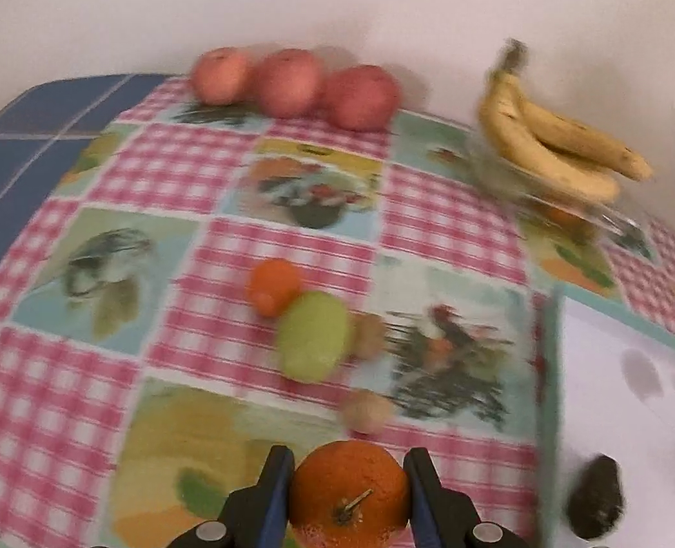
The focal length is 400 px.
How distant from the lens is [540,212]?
0.367 metres

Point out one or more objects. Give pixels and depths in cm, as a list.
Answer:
- white tray [654,415]: 23.6 cm
- green fruit [315,336]: 20.4 cm

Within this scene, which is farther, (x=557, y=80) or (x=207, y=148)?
(x=557, y=80)

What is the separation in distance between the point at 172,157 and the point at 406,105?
0.288 meters

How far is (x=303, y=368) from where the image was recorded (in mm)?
201

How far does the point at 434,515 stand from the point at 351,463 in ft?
0.088

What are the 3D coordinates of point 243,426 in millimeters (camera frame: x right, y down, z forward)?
(-52, 81, 199)

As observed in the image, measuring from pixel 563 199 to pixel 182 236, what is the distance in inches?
12.83

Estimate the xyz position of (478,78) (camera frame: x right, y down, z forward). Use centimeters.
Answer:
(16.5, -24.6, 42.1)

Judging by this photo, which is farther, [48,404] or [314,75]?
[314,75]

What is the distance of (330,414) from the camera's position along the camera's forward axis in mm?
211

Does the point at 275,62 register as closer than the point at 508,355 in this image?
No

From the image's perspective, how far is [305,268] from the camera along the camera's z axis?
27.3 centimetres

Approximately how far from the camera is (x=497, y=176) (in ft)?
1.091

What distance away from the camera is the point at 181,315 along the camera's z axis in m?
0.236

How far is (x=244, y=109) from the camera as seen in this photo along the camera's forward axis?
0.413m

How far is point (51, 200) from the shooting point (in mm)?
289

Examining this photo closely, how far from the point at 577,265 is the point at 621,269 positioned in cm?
7.9
